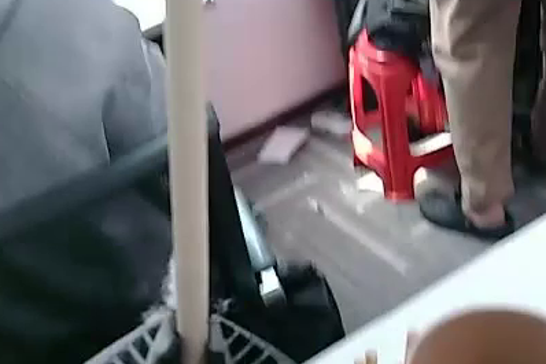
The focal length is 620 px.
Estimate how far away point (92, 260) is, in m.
0.685
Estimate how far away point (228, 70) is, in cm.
227.5
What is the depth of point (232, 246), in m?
0.703
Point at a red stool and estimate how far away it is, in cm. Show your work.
Pixel: (404, 91)
Edges: (398, 55), (404, 199)
Apparent size = √((404 - 398)² + (199 - 55)²) = 144 px
Physical size ≈ 43.0 cm
Distance from the camera = focal length × physical size / apparent size = 620 × 43.0 / 144 = 185.1 cm
